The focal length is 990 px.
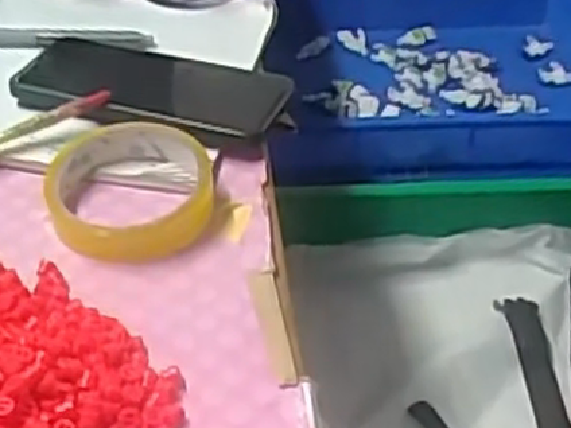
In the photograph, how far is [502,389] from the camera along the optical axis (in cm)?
84.7

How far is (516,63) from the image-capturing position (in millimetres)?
1470

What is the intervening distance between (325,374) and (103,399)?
419 mm

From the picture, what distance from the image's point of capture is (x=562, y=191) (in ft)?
3.207

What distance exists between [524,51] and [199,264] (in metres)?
1.094

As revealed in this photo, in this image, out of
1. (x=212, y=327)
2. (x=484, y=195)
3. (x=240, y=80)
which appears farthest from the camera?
(x=484, y=195)

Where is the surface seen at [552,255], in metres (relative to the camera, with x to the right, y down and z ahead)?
(0.257, 0.041, 0.985)

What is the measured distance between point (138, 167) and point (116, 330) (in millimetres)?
141

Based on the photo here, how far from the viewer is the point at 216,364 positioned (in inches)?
18.10

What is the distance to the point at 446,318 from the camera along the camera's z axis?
0.919 metres

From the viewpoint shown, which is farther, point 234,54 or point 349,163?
point 349,163

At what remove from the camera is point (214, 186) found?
0.565m

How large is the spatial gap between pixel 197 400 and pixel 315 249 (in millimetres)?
511

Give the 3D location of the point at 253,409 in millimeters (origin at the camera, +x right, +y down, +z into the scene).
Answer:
(-14, 88, 437)

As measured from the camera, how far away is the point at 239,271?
0.502 metres

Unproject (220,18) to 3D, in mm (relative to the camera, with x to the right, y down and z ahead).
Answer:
(-48, -143, 730)

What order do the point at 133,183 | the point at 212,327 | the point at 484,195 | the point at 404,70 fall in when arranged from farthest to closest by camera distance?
the point at 404,70, the point at 484,195, the point at 133,183, the point at 212,327

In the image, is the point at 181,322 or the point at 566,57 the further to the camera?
the point at 566,57

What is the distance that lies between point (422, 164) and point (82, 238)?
30.63 inches

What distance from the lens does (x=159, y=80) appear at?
679mm

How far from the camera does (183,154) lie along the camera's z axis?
1.869 feet

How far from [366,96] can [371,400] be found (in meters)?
0.627

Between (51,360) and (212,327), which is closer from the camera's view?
(51,360)
